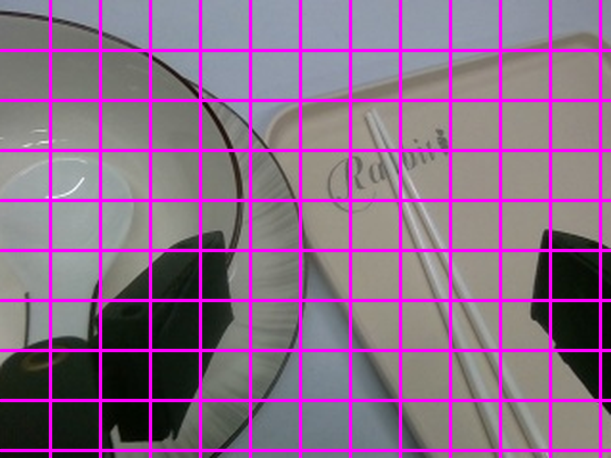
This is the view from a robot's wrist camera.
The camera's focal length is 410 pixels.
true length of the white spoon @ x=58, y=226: 61mm
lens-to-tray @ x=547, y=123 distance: 324mm
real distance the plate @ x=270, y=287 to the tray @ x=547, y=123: 266mm
